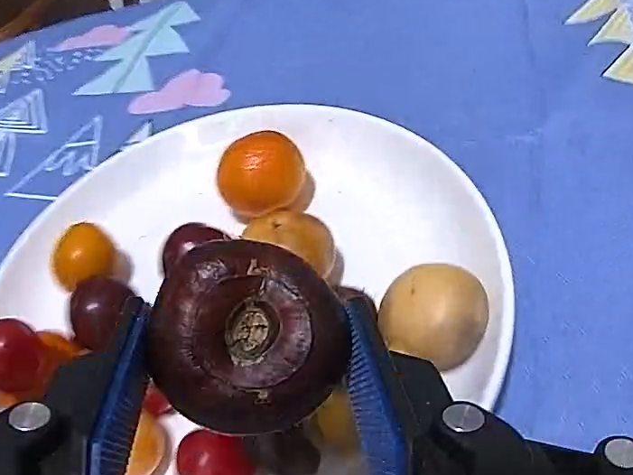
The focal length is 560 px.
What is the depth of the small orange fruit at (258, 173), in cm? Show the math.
Actual span ≈ 4.5 cm
Edges: (218, 186), (303, 159)
Apparent span = sqrt((303 - 218)^2 + (186 - 159)^2) = 89 px
Depth = focal length * actual span / apparent span = 560 * 4.5 / 89 = 28.3 cm
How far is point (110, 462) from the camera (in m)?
0.075
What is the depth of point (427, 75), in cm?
35.8
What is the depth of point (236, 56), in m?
0.441
